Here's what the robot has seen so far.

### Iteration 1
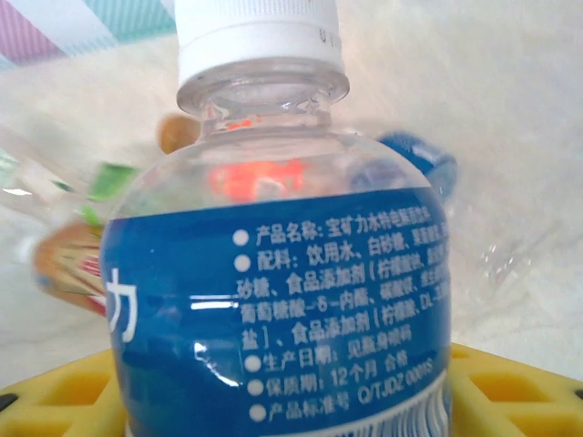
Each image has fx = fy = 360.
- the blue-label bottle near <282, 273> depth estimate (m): 0.054

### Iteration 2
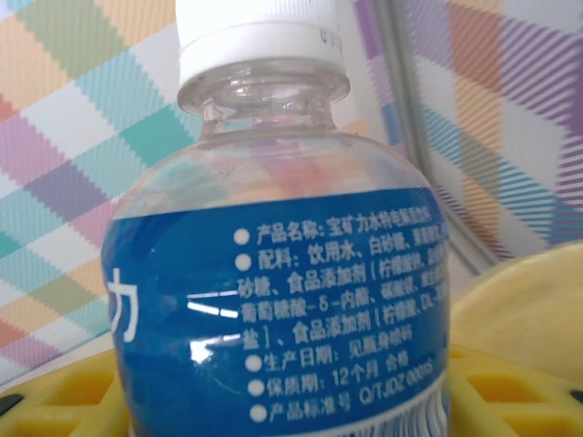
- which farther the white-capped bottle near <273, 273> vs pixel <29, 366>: pixel <29, 366>

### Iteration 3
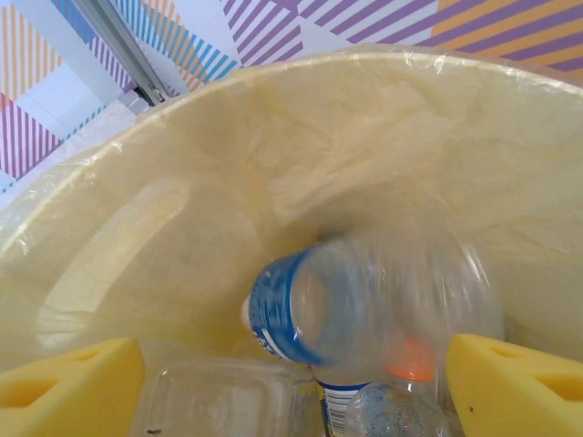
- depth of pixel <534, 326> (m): 0.198
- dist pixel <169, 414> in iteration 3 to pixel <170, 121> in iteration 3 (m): 0.157
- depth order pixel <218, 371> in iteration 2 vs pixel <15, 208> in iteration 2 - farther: pixel <15, 208> in iteration 2
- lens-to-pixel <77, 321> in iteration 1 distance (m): 0.331
